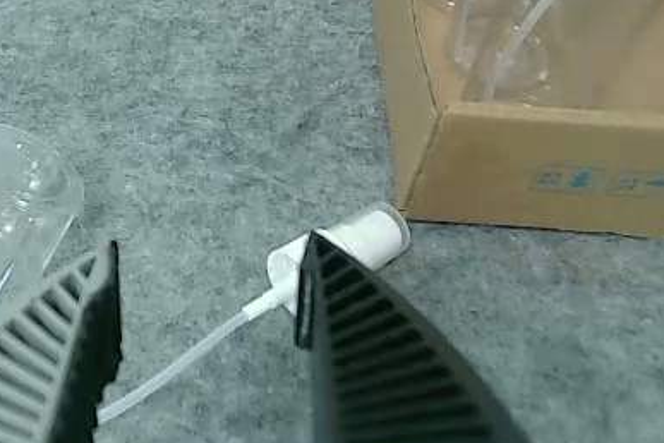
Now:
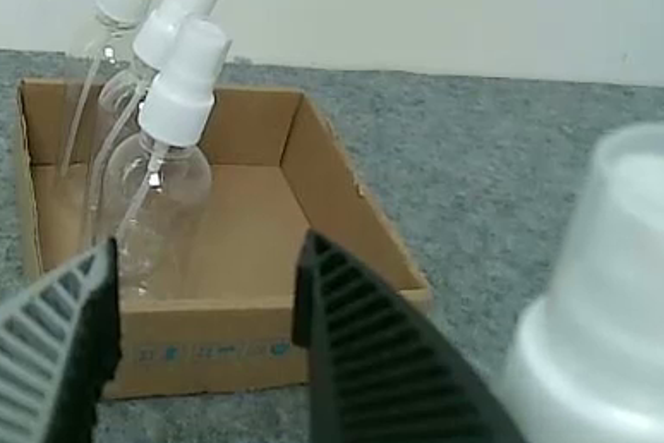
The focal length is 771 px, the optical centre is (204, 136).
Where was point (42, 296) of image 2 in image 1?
on the gripper
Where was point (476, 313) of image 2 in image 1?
out of view
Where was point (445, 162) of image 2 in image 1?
out of view
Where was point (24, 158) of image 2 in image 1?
out of view
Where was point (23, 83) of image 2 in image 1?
out of view
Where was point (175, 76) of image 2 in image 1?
out of view
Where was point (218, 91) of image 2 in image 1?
out of view
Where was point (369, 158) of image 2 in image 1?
out of view
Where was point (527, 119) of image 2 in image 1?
out of view
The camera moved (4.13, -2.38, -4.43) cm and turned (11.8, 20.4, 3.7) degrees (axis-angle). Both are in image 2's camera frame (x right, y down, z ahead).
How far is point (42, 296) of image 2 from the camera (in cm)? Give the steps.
Match in image 1: it moves with the camera, so can't triangulate
Depth ≈ 10.7 cm
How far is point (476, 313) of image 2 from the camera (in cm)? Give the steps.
Match in image 1: out of view, so can't triangulate
Depth ≈ 39.0 cm
